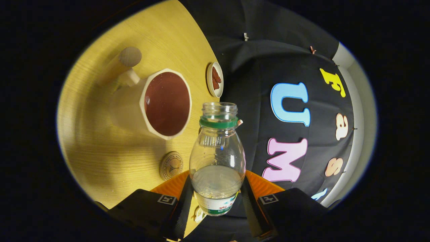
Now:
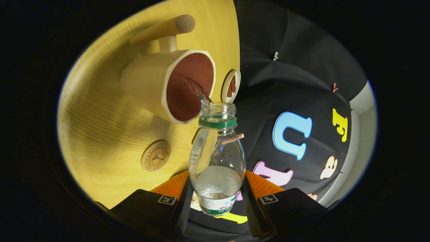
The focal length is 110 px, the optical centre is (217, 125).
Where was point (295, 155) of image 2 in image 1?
[302, 123]
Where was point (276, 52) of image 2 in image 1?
[245, 33]
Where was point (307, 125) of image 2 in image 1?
[302, 90]
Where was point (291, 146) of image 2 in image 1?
[295, 114]
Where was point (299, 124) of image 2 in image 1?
[294, 92]
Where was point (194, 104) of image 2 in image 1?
[180, 115]
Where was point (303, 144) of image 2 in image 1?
[306, 109]
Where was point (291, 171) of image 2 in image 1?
[305, 140]
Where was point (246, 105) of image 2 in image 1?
[237, 89]
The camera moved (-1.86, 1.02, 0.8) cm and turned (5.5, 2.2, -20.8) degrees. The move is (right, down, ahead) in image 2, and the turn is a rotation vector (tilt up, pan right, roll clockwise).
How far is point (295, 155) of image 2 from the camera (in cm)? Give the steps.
Match in image 1: (302, 123)
Lens distortion: too large to triangulate
Depth by eye ≈ 56.8 cm
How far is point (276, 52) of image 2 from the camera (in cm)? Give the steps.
Match in image 1: (245, 33)
Lens distortion: too large to triangulate
Depth by eye ≈ 64.3 cm
